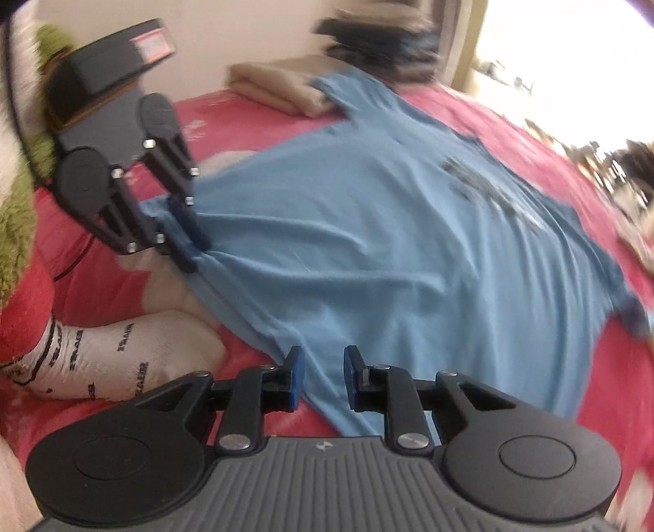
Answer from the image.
Of point <168, 170> and point <352, 46>, the lower depth value goes to point <168, 170>.
Relative to the camera, point <144, 314> sits at a depth of 23.6 cm.
From where the picture was taken, point <371, 323> is about 22.7 cm away.
The z-distance from the camera to point <305, 306> is 23.1 cm.
From where the picture was taken, point <126, 391> is about 18.8 cm away.
The distance between the lens and point <307, 311> is 22.9 cm.
